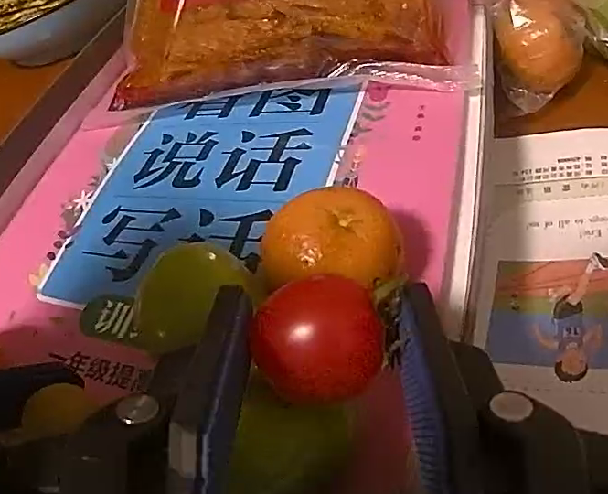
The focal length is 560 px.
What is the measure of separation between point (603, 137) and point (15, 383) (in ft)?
0.73

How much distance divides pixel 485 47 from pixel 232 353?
168 millimetres

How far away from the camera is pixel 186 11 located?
25.4cm

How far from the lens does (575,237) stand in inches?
7.11

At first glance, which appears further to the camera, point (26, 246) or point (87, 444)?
point (26, 246)

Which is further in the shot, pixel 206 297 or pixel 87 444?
pixel 206 297

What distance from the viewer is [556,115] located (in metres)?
0.22

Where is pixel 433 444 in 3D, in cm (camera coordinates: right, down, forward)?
(2.0, 3.2, 8.6)

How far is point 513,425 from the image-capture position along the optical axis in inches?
3.08

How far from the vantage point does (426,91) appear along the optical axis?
242 mm

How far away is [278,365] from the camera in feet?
0.37

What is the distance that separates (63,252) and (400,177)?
0.487 feet

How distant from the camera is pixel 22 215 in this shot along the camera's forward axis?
0.26 meters

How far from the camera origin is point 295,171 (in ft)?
0.75

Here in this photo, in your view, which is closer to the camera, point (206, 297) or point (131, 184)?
point (206, 297)

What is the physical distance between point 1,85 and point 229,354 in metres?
0.42

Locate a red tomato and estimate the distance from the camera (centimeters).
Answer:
(319, 336), 11.0 centimeters

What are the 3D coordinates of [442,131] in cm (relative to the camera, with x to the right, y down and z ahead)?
(5.7, -4.7, 22.2)
